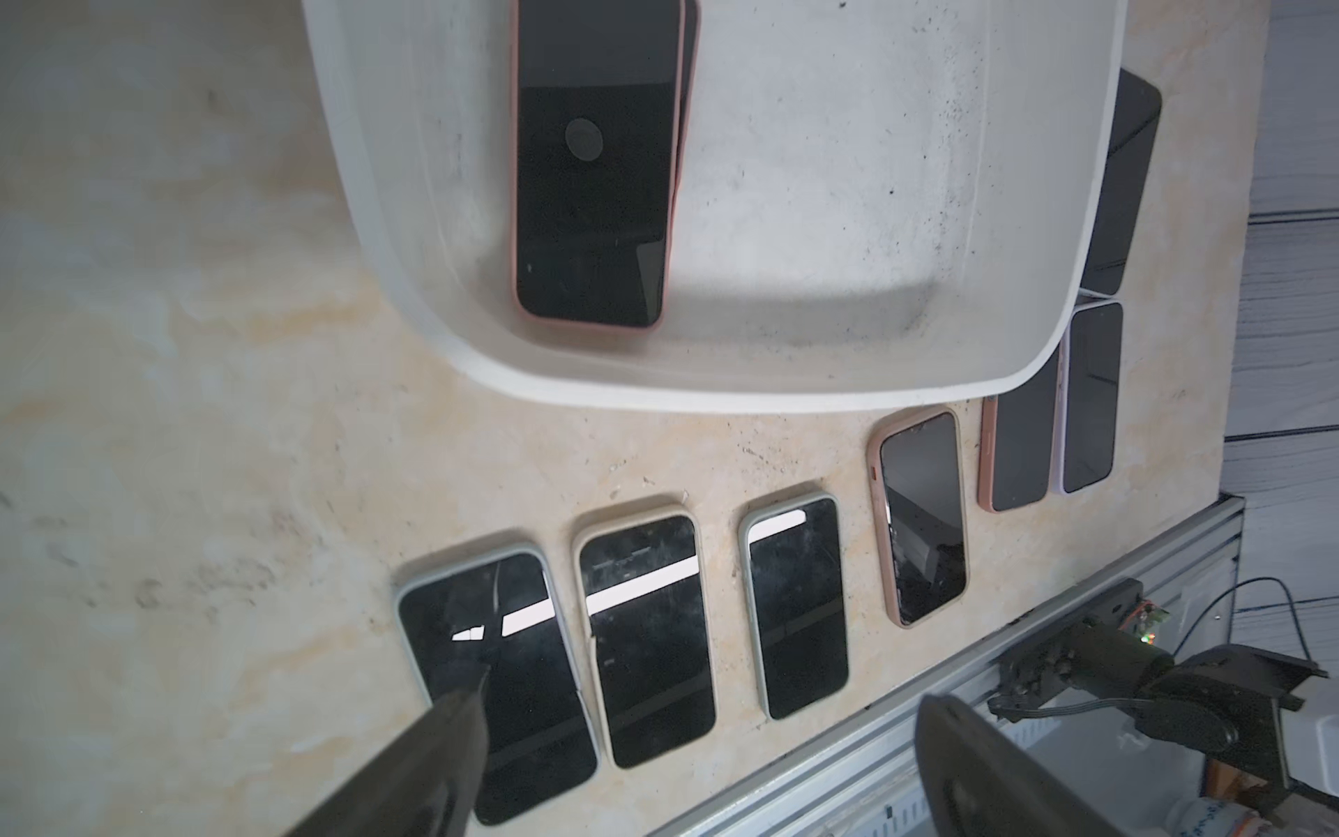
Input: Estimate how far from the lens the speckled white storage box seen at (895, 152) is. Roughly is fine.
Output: 29 cm
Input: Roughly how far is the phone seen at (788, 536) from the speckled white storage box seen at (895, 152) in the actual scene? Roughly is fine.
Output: 23 cm
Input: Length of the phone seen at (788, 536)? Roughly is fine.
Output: 14 cm
